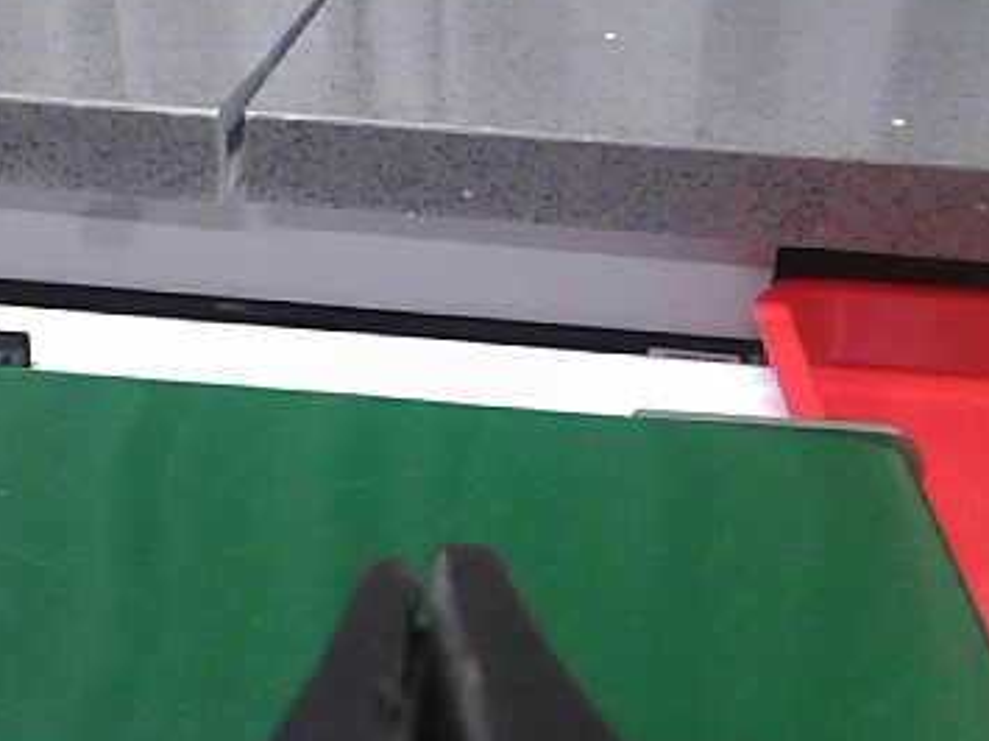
Prompt: To push the green conveyor belt at (x=23, y=569) aside, should the gripper travel along the left or right part of the frame?
[A] right
[B] left
Response: B

Prompt: Relative to the gripper in the camera image, which side does the green conveyor belt at (x=23, y=569) occupy, left or right?
[A] right
[B] left
Response: B

